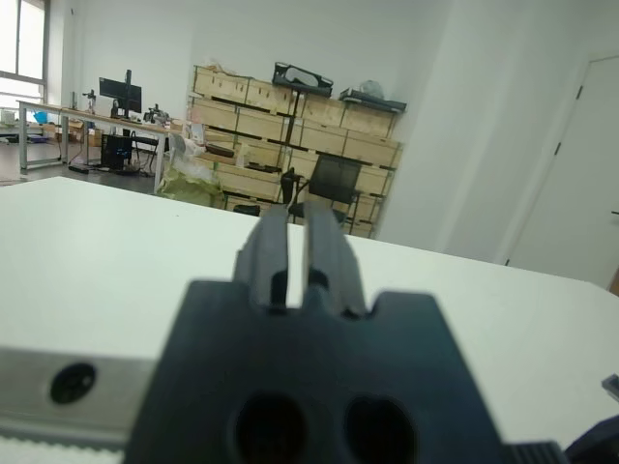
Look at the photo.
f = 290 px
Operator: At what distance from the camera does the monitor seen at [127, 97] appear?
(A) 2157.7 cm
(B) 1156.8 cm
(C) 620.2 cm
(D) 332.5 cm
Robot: (D) 332.5 cm
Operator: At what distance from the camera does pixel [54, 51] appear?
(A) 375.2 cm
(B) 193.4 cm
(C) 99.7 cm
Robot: (A) 375.2 cm
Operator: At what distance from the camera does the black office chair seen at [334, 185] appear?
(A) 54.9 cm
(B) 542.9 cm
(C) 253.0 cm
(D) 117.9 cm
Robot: (C) 253.0 cm
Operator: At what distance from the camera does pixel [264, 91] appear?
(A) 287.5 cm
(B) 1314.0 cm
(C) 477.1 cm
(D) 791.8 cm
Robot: (A) 287.5 cm
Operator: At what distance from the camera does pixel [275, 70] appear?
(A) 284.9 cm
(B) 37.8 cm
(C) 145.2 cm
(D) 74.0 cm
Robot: (A) 284.9 cm
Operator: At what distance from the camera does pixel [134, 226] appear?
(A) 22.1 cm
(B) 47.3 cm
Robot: (B) 47.3 cm
